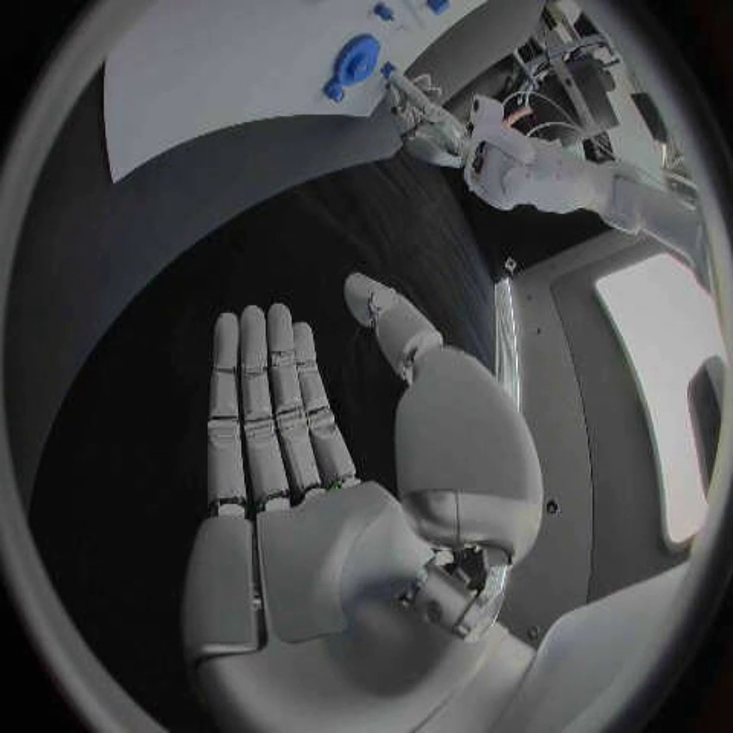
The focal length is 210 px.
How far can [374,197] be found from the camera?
3.703 ft

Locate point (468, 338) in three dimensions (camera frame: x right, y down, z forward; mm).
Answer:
(1047, -216, 1851)

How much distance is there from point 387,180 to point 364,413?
53.69 inches

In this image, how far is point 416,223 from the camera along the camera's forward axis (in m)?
1.466

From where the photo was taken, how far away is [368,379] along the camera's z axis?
0.772 metres

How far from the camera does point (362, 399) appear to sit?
2.384ft

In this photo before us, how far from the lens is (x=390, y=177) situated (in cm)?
133.4

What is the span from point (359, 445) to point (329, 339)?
29.9cm

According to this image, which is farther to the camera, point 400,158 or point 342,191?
point 400,158

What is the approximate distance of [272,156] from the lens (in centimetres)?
20.9

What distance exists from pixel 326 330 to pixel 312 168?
41.5 centimetres

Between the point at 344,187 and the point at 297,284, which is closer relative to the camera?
the point at 297,284

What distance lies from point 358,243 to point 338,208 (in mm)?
169

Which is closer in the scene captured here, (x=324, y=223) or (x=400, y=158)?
(x=324, y=223)

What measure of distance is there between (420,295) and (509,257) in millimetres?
2924

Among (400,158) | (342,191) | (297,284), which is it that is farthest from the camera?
(400,158)

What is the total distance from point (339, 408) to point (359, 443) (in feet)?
0.396

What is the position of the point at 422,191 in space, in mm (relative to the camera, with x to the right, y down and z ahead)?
(617, -1390, 1735)

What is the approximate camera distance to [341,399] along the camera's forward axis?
662mm

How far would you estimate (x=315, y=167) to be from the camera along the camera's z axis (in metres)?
0.332

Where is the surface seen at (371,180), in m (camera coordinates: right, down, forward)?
(0.076, -0.969, 1.151)

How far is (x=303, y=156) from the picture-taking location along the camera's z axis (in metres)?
0.268

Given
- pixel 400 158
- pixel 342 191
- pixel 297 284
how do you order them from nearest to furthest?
pixel 297 284
pixel 342 191
pixel 400 158
